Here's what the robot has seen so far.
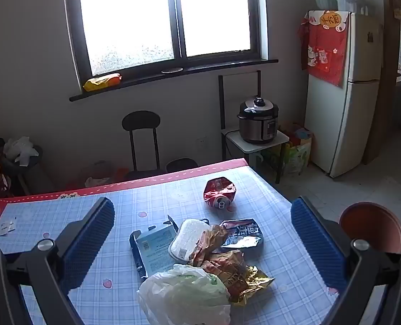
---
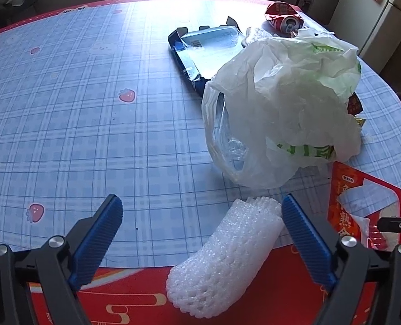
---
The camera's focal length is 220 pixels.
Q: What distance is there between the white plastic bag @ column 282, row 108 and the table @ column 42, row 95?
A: 35.8 cm
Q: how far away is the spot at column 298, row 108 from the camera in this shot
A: 18.5 cm
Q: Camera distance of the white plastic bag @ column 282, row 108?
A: 18.9 cm
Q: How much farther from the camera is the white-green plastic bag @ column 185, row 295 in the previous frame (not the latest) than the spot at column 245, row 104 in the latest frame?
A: 12.4 cm
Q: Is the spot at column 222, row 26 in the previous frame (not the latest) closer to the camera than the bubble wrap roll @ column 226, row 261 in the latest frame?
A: No
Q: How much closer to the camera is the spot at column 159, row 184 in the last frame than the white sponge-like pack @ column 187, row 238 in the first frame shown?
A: 26.5 cm
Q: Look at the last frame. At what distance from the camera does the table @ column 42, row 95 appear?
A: 28.5 cm
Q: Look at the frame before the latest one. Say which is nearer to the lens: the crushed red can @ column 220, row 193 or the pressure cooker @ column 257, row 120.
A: The crushed red can
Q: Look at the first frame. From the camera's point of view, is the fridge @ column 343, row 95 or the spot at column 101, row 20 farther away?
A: The fridge @ column 343, row 95
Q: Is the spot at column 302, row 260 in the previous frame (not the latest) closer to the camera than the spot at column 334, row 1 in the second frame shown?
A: Yes
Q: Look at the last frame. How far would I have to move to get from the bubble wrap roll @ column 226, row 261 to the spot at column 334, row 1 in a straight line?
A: 216.6 cm
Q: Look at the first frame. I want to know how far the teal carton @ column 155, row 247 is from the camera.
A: 52.0 cm
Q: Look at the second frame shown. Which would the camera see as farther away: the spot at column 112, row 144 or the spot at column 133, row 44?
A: The spot at column 133, row 44
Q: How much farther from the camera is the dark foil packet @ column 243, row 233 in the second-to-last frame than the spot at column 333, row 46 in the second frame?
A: 37.2 cm
